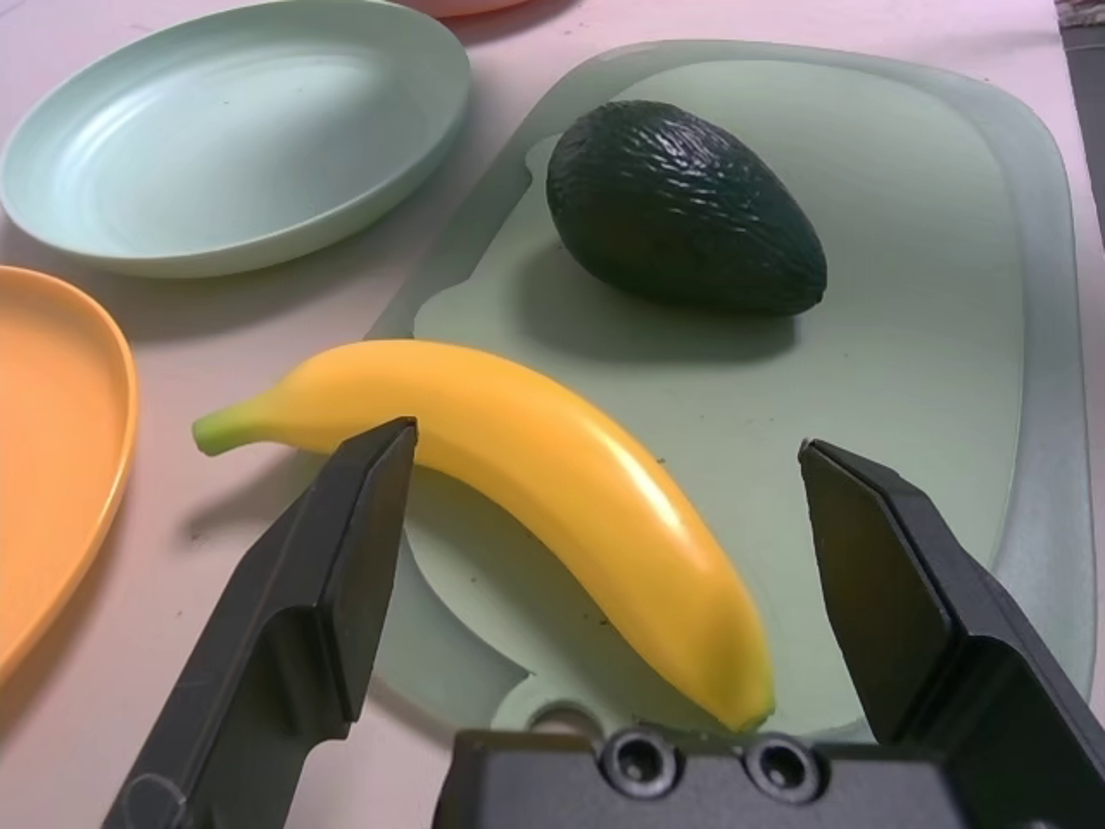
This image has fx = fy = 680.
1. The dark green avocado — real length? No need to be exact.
0.09 meters
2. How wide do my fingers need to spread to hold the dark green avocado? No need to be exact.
0.06 meters
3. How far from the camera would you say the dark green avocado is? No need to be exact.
0.21 meters
